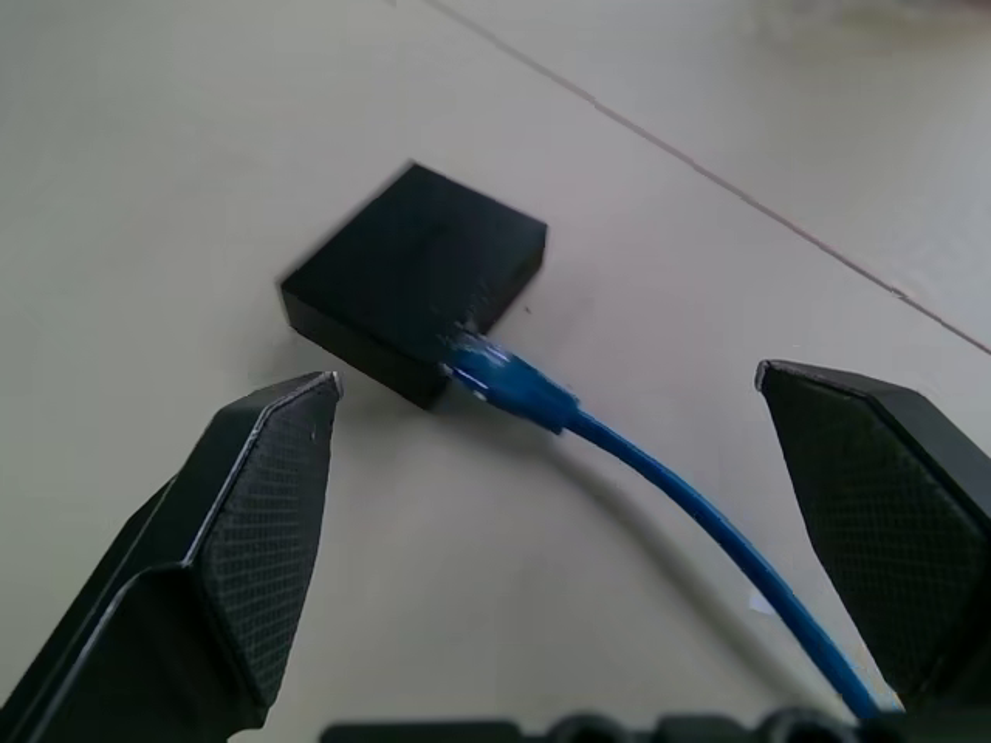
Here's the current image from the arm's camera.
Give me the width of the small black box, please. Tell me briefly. Measured across, the small black box comes to 46 millimeters.
